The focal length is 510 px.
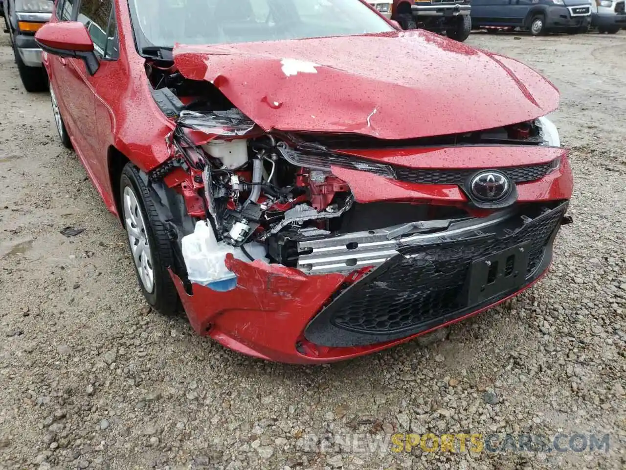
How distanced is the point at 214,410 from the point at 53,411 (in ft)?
1.99

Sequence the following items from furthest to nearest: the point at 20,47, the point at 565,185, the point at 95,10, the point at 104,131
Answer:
the point at 20,47
the point at 95,10
the point at 104,131
the point at 565,185

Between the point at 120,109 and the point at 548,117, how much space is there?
470 centimetres

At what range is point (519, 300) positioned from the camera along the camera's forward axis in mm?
2555

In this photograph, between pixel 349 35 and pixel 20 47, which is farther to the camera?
pixel 20 47

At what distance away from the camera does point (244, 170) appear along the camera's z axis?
1.94m

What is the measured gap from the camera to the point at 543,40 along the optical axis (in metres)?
11.6

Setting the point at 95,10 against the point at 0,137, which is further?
the point at 0,137

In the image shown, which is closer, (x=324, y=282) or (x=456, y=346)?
(x=324, y=282)

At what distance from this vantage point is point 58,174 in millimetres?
4180

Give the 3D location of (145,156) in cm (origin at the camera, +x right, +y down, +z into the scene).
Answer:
(-67, -31, 205)

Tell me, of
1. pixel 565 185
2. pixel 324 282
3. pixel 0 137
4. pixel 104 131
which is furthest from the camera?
pixel 0 137

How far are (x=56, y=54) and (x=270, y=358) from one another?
2.01 m

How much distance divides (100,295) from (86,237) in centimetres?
72

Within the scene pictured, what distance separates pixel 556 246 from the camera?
9.93 ft

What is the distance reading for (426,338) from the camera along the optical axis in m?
2.28

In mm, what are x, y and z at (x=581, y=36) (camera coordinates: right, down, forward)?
(6552, -4832, 12562)

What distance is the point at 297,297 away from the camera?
170 centimetres

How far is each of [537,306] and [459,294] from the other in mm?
855

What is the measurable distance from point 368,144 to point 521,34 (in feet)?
43.3

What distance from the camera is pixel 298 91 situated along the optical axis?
1871 mm

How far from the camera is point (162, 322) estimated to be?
7.96ft

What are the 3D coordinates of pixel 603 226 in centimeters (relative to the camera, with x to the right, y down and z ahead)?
(184, -5, 327)
